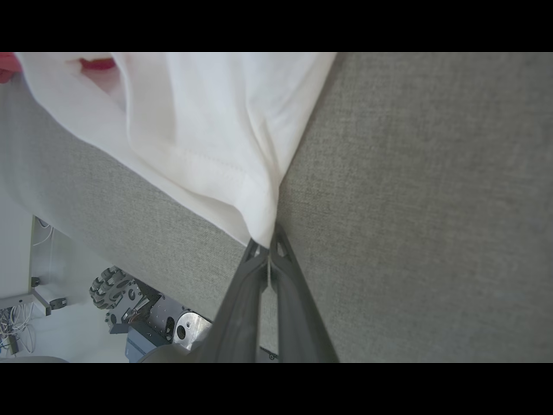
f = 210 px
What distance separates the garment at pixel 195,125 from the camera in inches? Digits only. 4.0
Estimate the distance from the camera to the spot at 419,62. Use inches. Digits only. 2.6
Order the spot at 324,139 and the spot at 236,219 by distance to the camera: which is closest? spot at 324,139
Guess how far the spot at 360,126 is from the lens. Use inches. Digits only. 3.0
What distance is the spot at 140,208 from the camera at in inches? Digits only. 5.5
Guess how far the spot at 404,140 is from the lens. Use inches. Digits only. 2.8
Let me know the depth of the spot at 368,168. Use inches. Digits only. 3.0
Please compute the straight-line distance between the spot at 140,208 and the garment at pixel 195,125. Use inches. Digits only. 2.9
